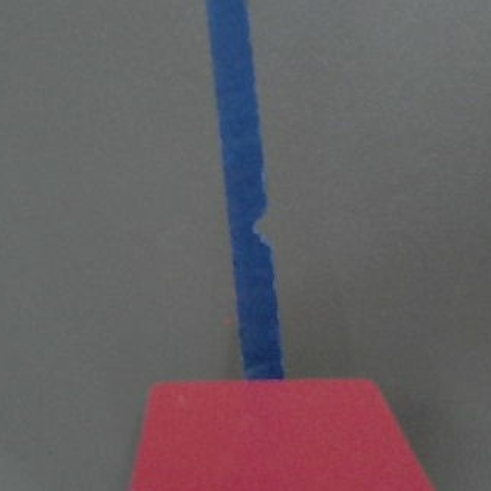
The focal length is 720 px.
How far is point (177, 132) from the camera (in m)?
0.179
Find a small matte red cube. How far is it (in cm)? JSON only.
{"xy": [245, 462], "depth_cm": 12.3}
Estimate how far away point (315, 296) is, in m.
0.176
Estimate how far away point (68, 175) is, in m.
0.182
